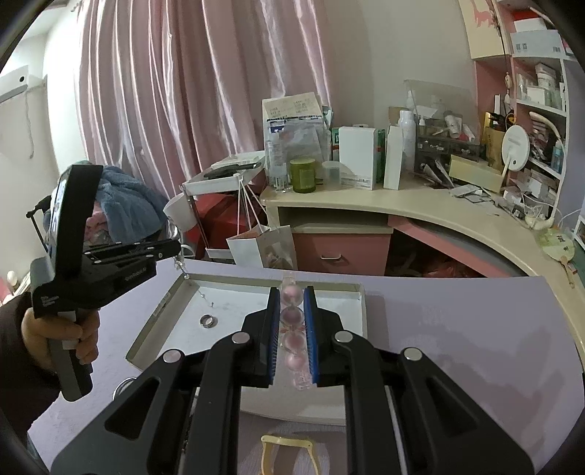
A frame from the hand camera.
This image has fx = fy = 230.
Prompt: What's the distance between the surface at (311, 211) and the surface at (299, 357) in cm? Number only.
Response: 64.4

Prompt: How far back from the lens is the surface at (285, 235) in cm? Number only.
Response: 66.5

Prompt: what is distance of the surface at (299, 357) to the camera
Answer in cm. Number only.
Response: 10.0

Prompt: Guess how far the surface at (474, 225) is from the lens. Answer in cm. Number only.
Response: 44.1

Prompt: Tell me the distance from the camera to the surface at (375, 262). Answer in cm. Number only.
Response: 71.6

